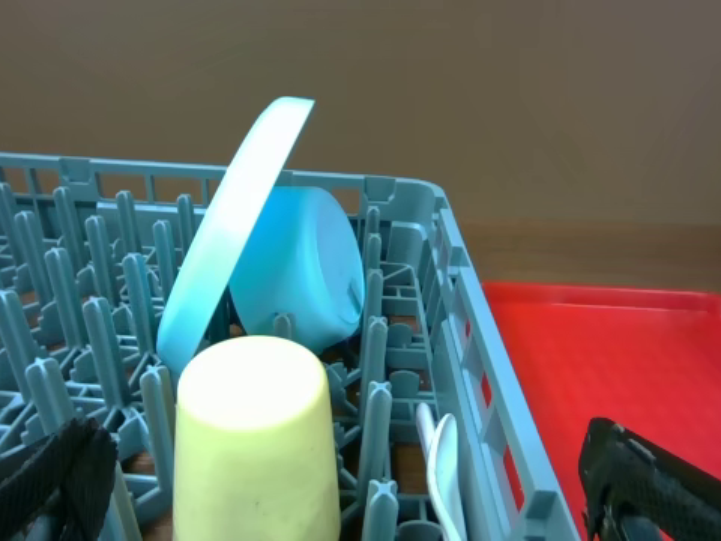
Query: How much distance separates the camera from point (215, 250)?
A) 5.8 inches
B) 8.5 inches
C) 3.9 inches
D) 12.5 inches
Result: B) 8.5 inches
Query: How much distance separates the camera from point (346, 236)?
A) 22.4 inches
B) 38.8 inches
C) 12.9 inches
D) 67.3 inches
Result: C) 12.9 inches
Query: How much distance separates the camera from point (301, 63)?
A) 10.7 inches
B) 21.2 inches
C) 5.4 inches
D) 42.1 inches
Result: B) 21.2 inches
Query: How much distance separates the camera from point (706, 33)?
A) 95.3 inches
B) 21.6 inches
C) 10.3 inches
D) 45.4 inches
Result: B) 21.6 inches
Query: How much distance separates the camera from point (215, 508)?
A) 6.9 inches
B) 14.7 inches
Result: A) 6.9 inches
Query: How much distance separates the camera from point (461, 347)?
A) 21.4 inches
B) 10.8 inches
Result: B) 10.8 inches
